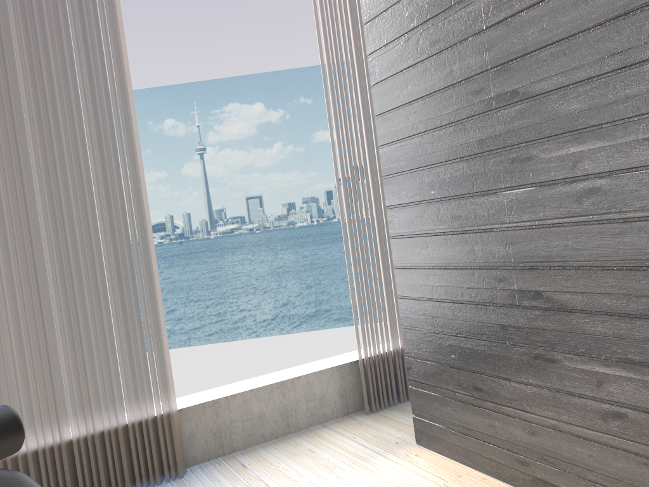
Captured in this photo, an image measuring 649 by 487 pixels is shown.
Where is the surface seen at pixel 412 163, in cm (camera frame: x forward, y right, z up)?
(217, 34, 31)

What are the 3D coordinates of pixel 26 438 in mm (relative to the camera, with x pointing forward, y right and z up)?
(2084, -1106, -723)

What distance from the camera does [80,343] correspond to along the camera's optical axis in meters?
2.21

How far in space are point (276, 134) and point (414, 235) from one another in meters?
30.0

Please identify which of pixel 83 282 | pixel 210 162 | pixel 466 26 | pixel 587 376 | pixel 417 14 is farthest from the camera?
pixel 210 162

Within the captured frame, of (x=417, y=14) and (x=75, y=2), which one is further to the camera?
(x=75, y=2)

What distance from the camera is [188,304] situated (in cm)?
3178

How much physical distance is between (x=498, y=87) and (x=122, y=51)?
1.50 metres

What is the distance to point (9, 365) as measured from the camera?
2.08m

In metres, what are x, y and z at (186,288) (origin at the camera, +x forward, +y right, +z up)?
(31.73, -7.82, -2.56)

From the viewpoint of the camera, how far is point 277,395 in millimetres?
2665

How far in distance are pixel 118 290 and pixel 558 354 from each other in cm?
164

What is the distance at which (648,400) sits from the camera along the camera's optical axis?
1464 millimetres

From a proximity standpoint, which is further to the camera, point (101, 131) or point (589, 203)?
point (101, 131)

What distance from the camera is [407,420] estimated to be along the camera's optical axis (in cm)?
267

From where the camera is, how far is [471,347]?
201 cm

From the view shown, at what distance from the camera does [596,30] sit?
1457mm

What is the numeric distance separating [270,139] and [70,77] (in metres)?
29.7

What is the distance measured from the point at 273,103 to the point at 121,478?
30.5 meters

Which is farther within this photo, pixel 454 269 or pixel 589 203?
pixel 454 269

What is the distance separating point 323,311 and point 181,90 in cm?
1468

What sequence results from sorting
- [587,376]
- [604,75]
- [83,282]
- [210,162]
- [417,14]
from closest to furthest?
[604,75], [587,376], [417,14], [83,282], [210,162]

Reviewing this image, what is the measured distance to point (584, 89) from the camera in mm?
1507
